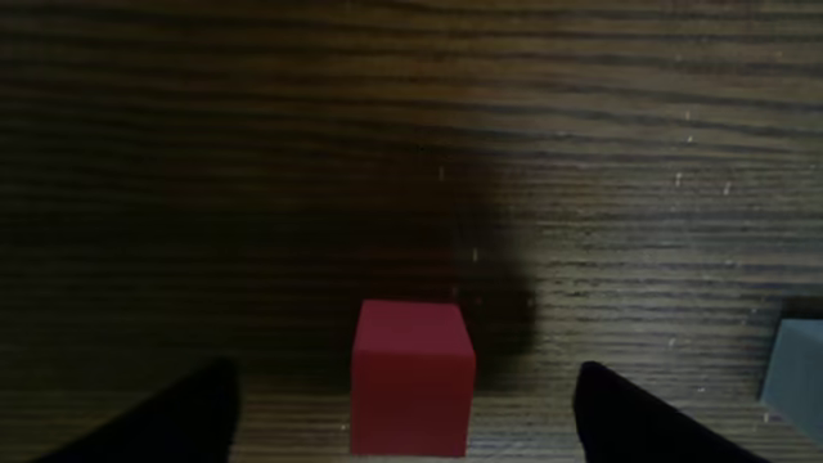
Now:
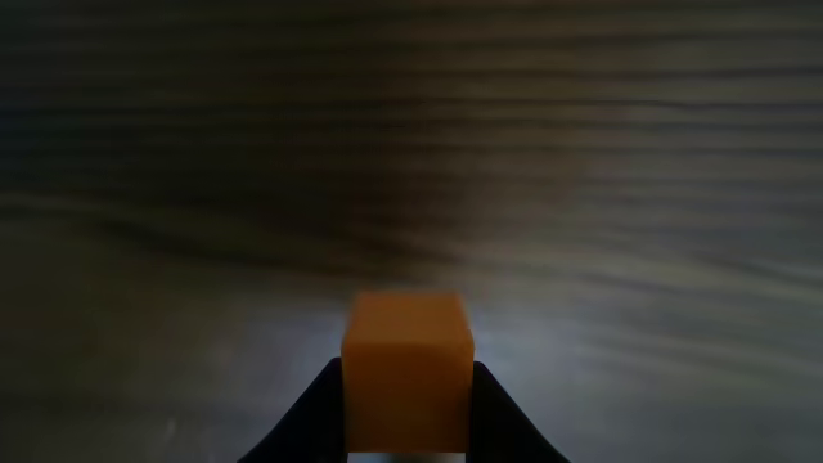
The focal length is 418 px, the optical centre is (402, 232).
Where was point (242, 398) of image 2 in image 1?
[581, 219]
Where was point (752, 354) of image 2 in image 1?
out of view
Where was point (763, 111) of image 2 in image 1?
out of view
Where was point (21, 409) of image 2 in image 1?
[259, 266]
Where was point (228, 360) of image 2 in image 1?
[566, 159]
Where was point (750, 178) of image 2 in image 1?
out of view
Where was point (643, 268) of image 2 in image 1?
out of view
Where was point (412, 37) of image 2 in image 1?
out of view
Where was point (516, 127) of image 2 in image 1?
out of view
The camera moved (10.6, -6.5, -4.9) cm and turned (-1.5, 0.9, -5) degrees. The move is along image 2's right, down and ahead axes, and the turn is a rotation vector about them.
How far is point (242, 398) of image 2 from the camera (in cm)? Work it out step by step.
Match in image 1: (581, 219)
Lens distortion: small
Corrected for the turn = (581, 219) rotated by (1.5, -0.9, 5) degrees = (574, 223)
Parallax in x = 574 − 242 = 332 px
Pixels from centre = 574 − 402 = 172 px
Depth = (focal length × move right − pixels from centre × move ahead) / parallax = (418 × 10.6 − 172 × (-4.9)) / 332 = (4430.8 − (-842.8)) / 332 = 5273.6 / 332 = 15.9 cm
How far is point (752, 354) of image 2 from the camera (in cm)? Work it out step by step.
Match in image 1: out of view, so can't triangulate
Estimated depth ≈ 15.1 cm
